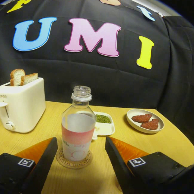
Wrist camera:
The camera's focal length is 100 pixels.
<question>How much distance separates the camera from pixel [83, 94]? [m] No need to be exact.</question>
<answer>Looks like 0.13 metres.</answer>
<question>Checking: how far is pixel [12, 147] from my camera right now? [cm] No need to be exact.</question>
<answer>Approximately 16 centimetres.</answer>
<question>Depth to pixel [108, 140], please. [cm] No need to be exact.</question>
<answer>Around 13 centimetres.</answer>
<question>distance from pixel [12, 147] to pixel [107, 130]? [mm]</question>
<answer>It comes to 316 millimetres.</answer>
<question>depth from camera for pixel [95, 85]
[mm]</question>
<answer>The depth is 625 millimetres.</answer>
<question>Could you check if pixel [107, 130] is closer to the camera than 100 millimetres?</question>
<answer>No.</answer>
